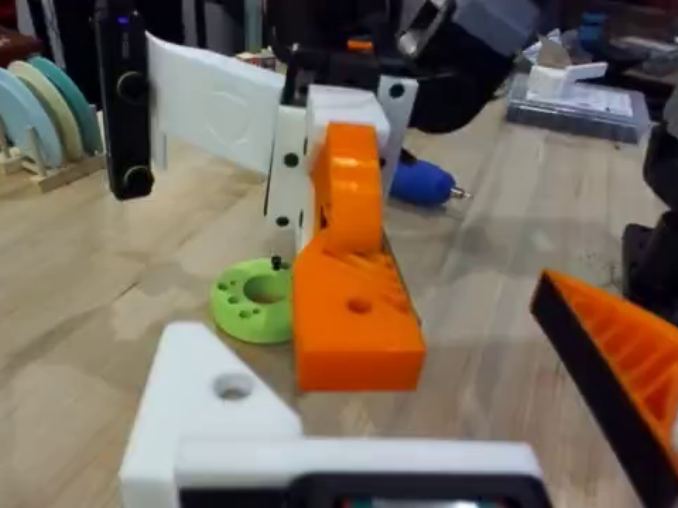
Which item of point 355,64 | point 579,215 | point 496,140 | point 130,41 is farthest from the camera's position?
point 496,140

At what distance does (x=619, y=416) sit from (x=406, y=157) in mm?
453

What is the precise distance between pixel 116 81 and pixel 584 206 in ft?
1.72

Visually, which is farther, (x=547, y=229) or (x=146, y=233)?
(x=547, y=229)

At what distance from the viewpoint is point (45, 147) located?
526 millimetres

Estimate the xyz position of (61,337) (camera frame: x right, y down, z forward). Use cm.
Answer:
(-20.9, 6.3, 37.2)

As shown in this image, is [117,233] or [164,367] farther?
[117,233]

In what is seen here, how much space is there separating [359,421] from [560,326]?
191 mm

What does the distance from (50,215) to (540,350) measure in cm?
47.4

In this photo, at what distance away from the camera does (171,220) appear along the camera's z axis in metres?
0.51

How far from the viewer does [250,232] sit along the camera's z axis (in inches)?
20.08

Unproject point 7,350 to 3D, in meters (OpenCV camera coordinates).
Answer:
(-0.241, 0.070, 0.356)

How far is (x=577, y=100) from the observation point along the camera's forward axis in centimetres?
80.6

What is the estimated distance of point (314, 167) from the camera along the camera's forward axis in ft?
0.78

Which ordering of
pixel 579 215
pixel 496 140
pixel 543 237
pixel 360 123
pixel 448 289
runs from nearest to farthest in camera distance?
pixel 360 123 < pixel 448 289 < pixel 543 237 < pixel 579 215 < pixel 496 140

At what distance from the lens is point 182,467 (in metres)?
0.11

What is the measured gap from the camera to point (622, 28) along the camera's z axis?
178.0 centimetres

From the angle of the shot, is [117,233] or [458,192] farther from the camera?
[458,192]

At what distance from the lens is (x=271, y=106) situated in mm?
284

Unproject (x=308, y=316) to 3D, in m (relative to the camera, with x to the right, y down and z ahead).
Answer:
(-0.010, 0.020, 0.163)

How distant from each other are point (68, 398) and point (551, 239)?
471 mm

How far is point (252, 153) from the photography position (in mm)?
301

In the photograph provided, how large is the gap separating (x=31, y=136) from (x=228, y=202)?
21.3 centimetres
